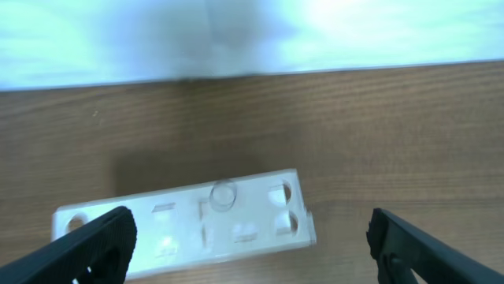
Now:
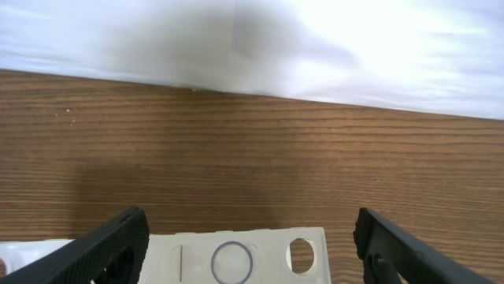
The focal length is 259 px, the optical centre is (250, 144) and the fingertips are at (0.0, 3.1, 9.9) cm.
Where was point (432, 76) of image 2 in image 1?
[403, 35]
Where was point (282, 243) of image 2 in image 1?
[265, 183]
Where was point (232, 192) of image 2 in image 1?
[236, 158]
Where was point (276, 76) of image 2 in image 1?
[258, 57]
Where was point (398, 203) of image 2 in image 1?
[377, 150]
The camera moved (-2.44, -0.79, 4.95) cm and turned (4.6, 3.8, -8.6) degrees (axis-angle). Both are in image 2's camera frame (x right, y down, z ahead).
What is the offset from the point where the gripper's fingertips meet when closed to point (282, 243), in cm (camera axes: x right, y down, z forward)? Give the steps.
Match in image 1: (265, 183)
Lens distortion: small
With the camera's turn undone = (265, 183) rotated by (-4.6, -3.8, 8.6) degrees = (240, 205)
Parallax in x = 240 - 282 = -42 px
Pixels from centre = 240 - 250 = -10 px
Depth = (focal length × move right - pixels from centre × move ahead) / parallax = (259 × (-2.44) - (-10) × 4.95) / (-42) = (-631.96 - (-49.5)) / (-42) = -582.46 / (-42) = 13.9 cm
Right of the camera = (x - centre x) × depth / focal length = (282 - 250) × 13.9 / 259 = 1.7 cm
Down from the camera = (y - centre y) × depth / focal length = (243 - 144) × 13.9 / 259 = 5.3 cm
Offset = (right, down, depth) - fingertips = (1.7, 5.3, 13.9) - (0.0, 3.1, 9.9) = (1.7, 2.2, 4.0) cm
Would the fingertips close on that exact spot? no
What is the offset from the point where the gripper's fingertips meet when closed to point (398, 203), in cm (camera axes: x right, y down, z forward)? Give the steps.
Match in image 1: (377, 150)
Lens distortion: small
With the camera's turn undone = (377, 150) rotated by (-4.6, -3.8, 8.6) degrees = (353, 188)
Parallax in x = 353 - 398 = -45 px
Pixels from centre = 353 - 250 = 103 px
Depth = (focal length × move right - pixels from centre × move ahead) / parallax = (259 × (-2.44) - 103 × 4.95) / (-45) = (-631.96 - 509.85) / (-45) = -1141.81 / (-45) = 25.4 cm
Right of the camera = (x - centre x) × depth / focal length = (398 - 250) × 25.4 / 259 = 14.5 cm
Down from the camera = (y - centre y) × depth / focal length = (203 - 144) × 25.4 / 259 = 5.8 cm
Offset = (right, down, depth) - fingertips = (14.5, 5.8, 25.4) - (0.0, 3.1, 9.9) = (14.5, 2.7, 15.5) cm
Would the fingertips close on that exact spot? no
